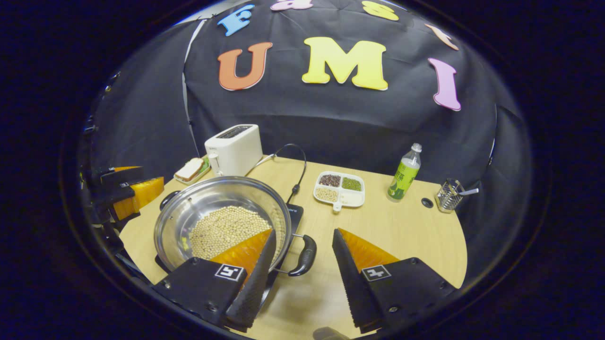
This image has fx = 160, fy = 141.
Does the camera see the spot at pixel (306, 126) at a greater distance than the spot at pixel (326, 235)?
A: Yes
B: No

A: Yes

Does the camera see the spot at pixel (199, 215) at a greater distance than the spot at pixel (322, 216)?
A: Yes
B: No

B: No

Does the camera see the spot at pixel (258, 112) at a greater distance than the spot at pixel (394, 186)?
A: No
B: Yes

B: Yes

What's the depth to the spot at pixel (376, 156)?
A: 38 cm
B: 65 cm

B: 65 cm

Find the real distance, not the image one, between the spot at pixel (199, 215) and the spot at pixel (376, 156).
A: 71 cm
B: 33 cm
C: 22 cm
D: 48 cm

A: 71 cm

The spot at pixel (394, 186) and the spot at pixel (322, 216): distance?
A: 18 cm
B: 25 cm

B: 25 cm

